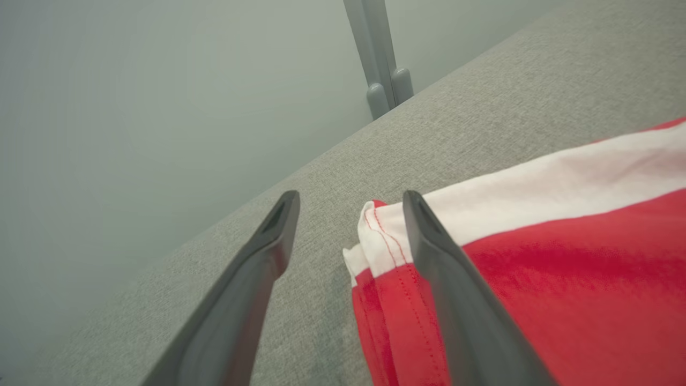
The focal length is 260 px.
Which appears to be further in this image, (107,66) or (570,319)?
(107,66)

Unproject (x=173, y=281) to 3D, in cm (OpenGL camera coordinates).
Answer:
(-12.0, -6.9, -18.2)

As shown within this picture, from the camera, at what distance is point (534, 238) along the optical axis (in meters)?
0.099

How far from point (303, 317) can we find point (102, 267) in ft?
1.849

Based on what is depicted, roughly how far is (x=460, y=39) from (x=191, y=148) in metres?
0.584

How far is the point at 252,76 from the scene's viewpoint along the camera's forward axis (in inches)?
16.33

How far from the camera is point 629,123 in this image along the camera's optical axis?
145 mm

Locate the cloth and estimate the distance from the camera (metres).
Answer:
[562, 268], 0.094 metres

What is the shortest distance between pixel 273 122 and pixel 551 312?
461mm

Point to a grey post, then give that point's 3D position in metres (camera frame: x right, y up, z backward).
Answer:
[383, 53], at (0.078, 0.253, -0.500)

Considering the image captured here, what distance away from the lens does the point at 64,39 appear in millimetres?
292

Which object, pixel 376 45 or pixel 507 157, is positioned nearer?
pixel 507 157

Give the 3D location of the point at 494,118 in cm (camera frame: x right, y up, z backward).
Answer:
(11.0, 4.8, -18.7)

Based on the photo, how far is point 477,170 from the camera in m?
0.159

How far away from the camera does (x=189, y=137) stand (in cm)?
42.3

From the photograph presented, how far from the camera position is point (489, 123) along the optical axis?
0.186 m

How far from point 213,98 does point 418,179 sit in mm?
370

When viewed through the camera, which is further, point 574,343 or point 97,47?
point 97,47

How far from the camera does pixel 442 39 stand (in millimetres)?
540
